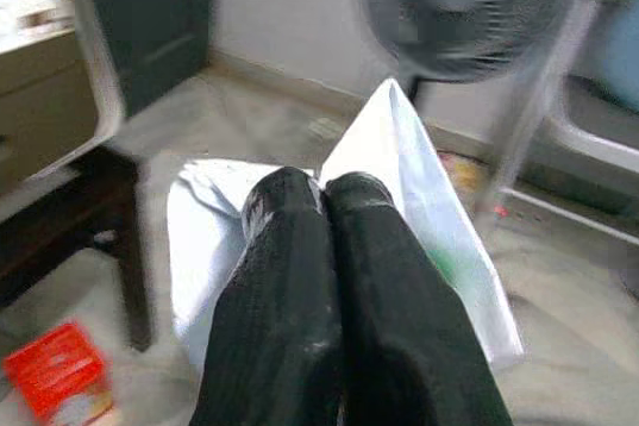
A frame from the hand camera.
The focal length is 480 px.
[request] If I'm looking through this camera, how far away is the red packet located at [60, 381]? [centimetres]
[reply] It's roughly 71.1 centimetres from the lens.
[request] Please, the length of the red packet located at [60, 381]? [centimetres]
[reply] Approximately 16.3 centimetres.
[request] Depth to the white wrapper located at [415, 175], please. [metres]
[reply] It's about 0.122 metres away.
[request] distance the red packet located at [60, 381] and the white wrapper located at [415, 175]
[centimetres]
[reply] I get 75.8 centimetres.
